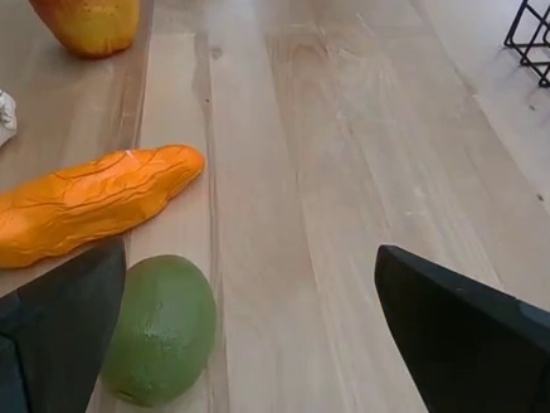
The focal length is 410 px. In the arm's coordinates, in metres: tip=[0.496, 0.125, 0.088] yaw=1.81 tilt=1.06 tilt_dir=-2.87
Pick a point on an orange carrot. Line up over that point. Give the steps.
Orange carrot: at (76, 207)
Going straight down, the gripper lands at: (254, 363)
Offset right in the image ≈ -0.083 m
Offset up in the image ≈ 0.062 m
Image right, in the arm's axes = (cos(yaw), sin(yaw)) = (cos(1.81), sin(1.81)) = (-0.237, 0.972)
Image up, in the arm's axes = (-sin(yaw), cos(yaw)) = (-0.972, -0.237)
Move = offset right * image right + offset up * image up = -0.083 * (-0.237, 0.972) + 0.062 * (-0.972, -0.237) = (-0.041, -0.095) m
New position = tip + move = (0.496, 0.125) + (-0.041, -0.095) = (0.455, 0.030) m
Distance to move = sqrt((-0.041)^2 + (-0.095)^2) = 0.103 m
Lined up before moving (within 0.02 m)? 0.103 >= 0.02, so no
